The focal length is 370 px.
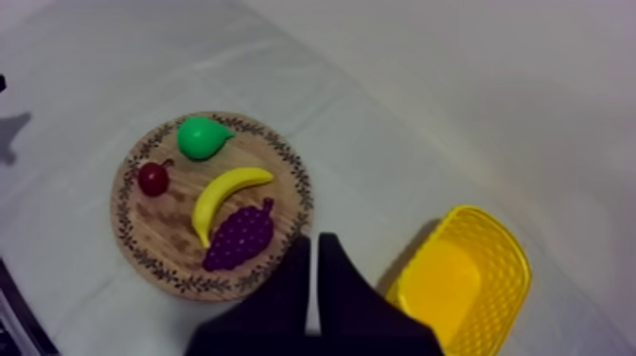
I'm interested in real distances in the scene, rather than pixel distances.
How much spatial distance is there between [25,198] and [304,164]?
0.47 m

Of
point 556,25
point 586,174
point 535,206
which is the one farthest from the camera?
point 535,206

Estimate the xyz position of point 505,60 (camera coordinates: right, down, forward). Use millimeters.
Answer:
(276, -186, 506)

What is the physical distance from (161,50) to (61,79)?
0.21 metres

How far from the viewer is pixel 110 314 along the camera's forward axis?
41.0cm

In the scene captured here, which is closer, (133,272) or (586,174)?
(133,272)

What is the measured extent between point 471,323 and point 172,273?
452 millimetres

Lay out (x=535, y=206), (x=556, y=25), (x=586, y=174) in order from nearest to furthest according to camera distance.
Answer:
(x=556, y=25) → (x=586, y=174) → (x=535, y=206)

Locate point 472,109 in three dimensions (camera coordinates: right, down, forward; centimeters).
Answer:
(24.7, -12.0, 59.1)

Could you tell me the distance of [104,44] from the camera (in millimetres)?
605

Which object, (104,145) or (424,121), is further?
(424,121)

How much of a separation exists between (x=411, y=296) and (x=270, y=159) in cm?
30.5

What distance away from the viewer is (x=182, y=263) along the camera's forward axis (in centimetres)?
46.7

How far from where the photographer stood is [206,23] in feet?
2.27

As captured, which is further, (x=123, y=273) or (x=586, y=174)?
(x=586, y=174)

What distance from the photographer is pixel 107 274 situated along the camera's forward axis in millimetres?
434

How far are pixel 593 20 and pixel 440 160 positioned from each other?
381 millimetres

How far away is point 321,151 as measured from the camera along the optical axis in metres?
0.61

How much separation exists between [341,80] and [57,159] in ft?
1.78

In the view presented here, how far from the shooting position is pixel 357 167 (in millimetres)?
617

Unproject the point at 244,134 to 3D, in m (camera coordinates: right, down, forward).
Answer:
(-0.136, -0.071, 0.583)

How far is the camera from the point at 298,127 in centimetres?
62.5

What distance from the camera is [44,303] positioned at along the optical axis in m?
0.38
